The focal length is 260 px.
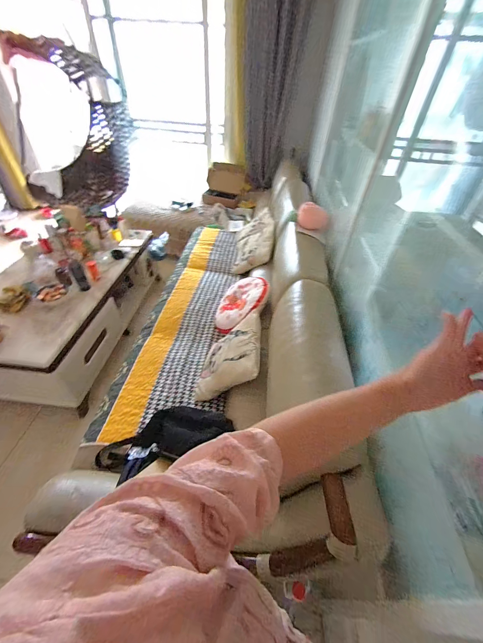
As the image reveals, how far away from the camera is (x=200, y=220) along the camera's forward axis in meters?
2.187

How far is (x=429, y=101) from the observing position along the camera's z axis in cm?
181.6

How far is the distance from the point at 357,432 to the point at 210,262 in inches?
63.82

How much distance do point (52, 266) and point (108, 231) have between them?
0.432 metres

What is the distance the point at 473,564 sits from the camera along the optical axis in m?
0.384

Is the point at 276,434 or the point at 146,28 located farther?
the point at 146,28

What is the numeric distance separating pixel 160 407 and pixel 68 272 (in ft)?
3.089

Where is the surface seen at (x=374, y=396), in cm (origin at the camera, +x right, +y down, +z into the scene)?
(17.4, 9.8, 34.4)

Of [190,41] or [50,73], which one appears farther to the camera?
[190,41]

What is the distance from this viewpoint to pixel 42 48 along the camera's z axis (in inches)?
60.27

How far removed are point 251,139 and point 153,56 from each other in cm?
95.5

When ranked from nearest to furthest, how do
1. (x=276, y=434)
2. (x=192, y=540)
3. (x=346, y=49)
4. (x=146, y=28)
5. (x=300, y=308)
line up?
1. (x=192, y=540)
2. (x=276, y=434)
3. (x=300, y=308)
4. (x=346, y=49)
5. (x=146, y=28)

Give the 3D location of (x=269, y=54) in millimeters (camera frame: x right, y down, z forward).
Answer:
(194, -1829, 1800)

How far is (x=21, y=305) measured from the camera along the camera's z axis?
1301 millimetres

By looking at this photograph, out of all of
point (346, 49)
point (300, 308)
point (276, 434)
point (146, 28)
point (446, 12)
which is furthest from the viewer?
point (146, 28)

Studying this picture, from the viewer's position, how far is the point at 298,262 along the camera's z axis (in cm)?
119.0

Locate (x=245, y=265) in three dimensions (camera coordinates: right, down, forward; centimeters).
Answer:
(2.8, -36.7, 171.0)

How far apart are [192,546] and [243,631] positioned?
93mm

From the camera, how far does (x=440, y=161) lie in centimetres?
198.6

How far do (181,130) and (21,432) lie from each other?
2.589 metres

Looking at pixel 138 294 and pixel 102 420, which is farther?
pixel 138 294

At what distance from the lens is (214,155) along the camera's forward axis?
2383mm

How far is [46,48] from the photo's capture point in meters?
1.534
